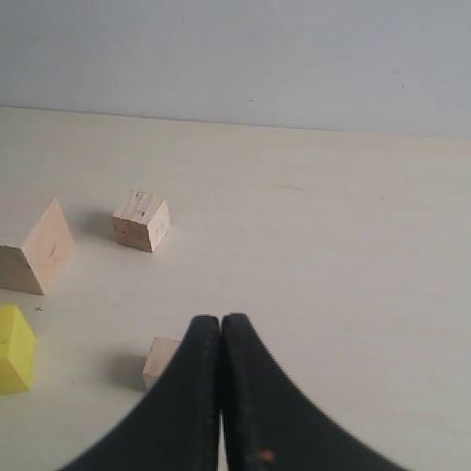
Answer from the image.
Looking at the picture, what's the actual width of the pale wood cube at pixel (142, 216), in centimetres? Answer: 7 centimetres
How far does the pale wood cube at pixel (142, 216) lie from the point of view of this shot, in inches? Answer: 22 inches
